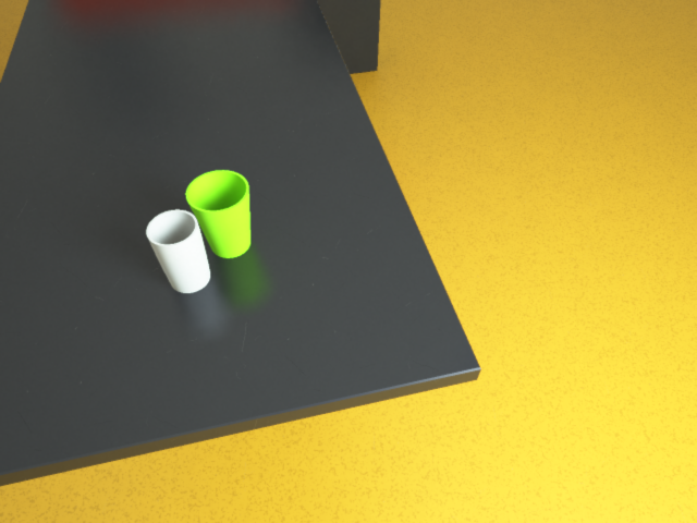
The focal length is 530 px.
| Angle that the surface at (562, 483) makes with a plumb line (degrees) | 90 |
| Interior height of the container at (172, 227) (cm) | 9 |
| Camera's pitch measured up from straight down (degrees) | 40 |
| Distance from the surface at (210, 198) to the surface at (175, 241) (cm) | 7 |
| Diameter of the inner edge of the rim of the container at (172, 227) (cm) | 5 |
